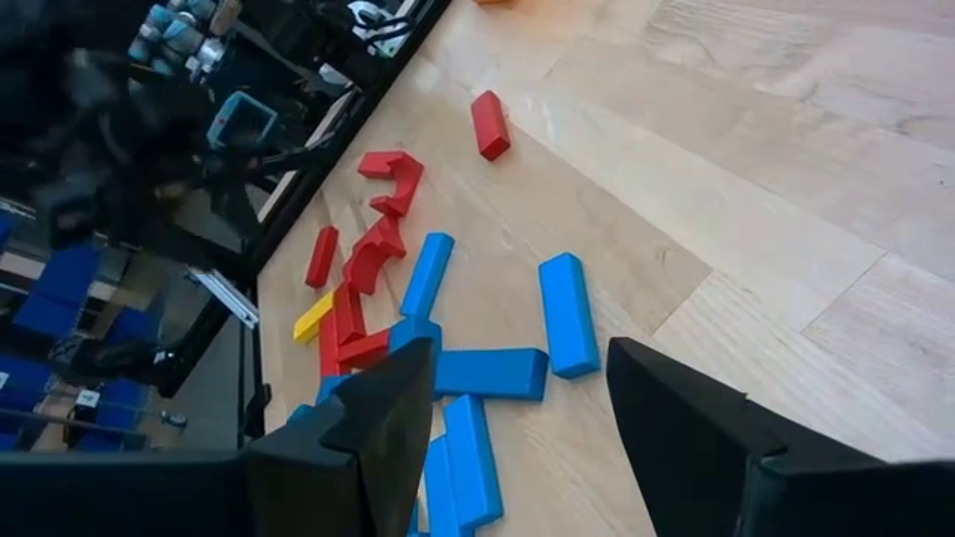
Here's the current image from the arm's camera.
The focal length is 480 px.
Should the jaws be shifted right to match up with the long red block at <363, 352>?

No

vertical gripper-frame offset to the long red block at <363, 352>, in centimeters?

Down by 15.4 cm

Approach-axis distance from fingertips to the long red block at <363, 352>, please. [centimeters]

26.4 cm

